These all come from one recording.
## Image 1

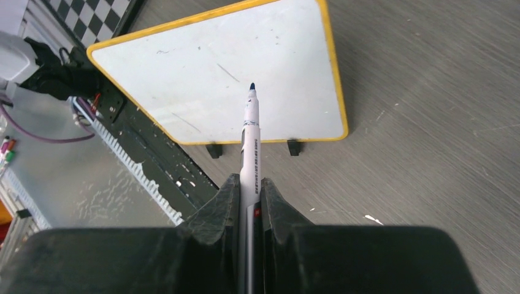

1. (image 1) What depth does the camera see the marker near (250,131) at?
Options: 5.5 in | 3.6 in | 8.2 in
5.5 in
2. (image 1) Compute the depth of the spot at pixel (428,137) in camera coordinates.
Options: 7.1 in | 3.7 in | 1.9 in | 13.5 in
13.5 in
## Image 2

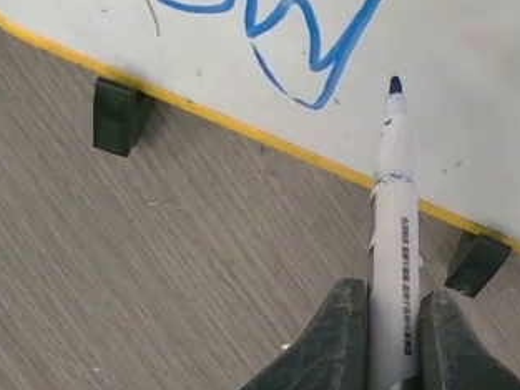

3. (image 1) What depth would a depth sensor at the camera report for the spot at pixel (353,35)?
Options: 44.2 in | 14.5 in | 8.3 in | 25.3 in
14.5 in
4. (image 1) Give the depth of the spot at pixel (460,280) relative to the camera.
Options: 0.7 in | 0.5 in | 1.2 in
1.2 in
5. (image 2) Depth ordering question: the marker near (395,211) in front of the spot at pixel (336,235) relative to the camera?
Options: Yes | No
Yes
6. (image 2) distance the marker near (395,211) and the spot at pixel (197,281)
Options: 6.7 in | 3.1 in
6.7 in
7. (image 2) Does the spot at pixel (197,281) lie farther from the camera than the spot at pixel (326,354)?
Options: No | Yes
Yes
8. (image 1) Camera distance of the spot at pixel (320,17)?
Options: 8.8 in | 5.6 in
8.8 in
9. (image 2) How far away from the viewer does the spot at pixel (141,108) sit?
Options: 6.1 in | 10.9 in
10.9 in
